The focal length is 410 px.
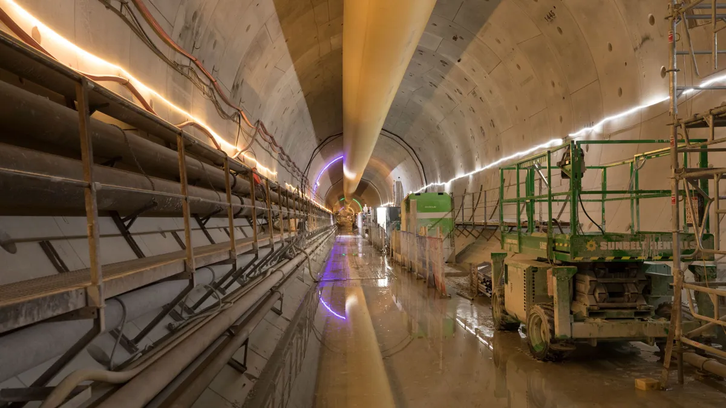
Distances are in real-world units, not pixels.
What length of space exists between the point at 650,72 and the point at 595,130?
1.59 meters

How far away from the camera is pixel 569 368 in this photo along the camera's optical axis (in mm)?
4770

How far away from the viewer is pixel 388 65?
6840mm

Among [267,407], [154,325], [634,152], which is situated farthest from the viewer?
[634,152]

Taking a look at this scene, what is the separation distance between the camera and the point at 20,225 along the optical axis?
2.38 meters

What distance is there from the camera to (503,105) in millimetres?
10914

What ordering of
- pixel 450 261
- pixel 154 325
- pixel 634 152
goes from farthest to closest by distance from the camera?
pixel 450 261, pixel 634 152, pixel 154 325

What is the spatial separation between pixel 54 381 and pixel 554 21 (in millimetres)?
8741

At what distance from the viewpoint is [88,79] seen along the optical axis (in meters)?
1.94

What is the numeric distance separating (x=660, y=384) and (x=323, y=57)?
31.1 feet

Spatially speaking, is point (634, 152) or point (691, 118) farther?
point (634, 152)

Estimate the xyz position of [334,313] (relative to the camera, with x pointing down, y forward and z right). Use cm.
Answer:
(205, 774, -54)

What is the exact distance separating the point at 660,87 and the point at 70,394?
25.2ft

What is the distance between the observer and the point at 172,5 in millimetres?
4496

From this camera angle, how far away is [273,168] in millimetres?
11094

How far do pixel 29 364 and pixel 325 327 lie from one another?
5274mm

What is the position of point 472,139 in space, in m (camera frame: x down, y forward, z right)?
(-2.12, 13.68, 3.63)

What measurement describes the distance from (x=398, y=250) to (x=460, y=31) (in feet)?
26.7

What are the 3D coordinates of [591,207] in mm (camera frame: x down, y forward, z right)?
(71, 8117, 4496)

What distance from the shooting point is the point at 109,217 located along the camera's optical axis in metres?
3.26

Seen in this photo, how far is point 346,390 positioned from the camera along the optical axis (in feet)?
13.9

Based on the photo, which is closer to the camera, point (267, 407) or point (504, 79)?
point (267, 407)

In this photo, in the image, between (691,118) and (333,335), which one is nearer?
(691,118)
